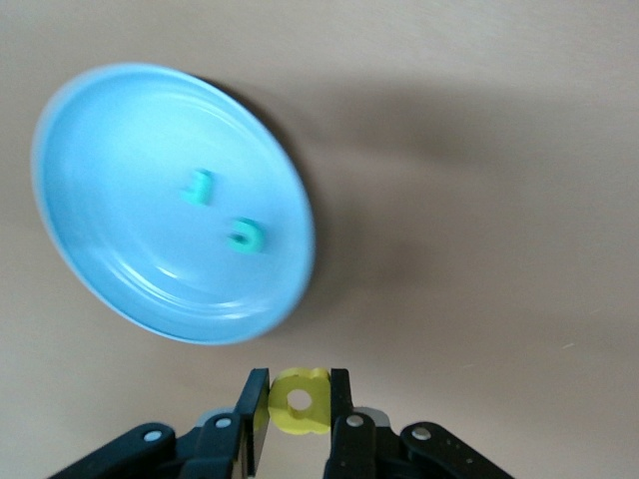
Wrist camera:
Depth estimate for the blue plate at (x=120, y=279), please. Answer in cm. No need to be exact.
roughly 30 centimetres
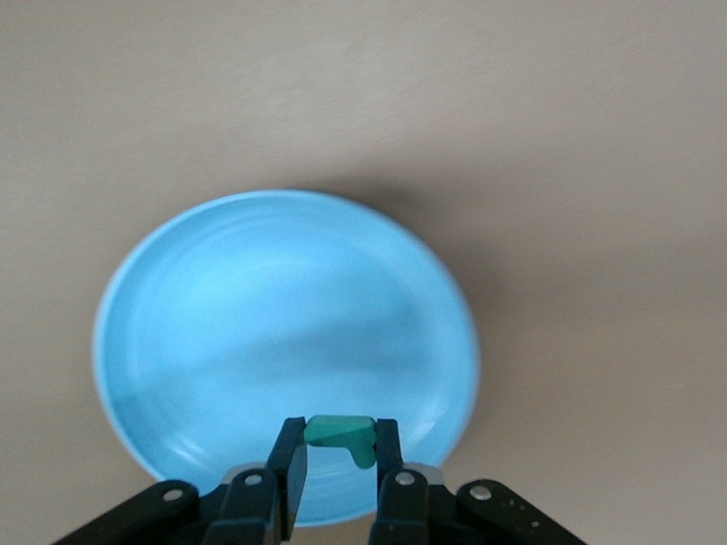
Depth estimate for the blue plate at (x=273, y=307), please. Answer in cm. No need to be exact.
roughly 24 centimetres
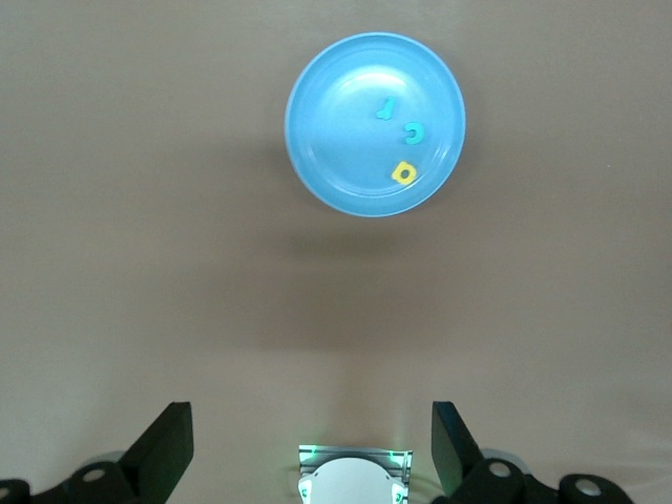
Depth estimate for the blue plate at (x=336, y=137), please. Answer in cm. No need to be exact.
roughly 47 centimetres
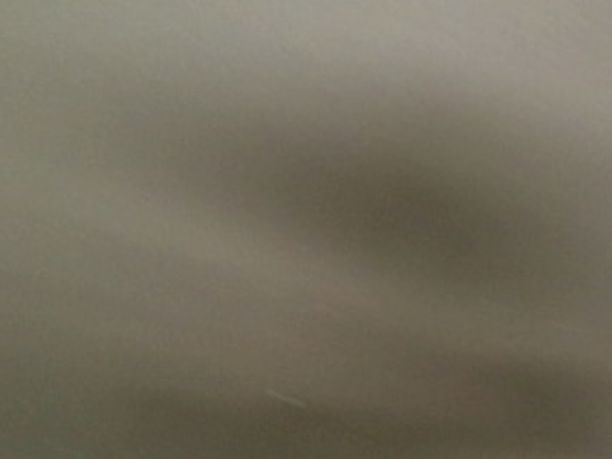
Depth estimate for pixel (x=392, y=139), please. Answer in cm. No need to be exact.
roughly 23 centimetres
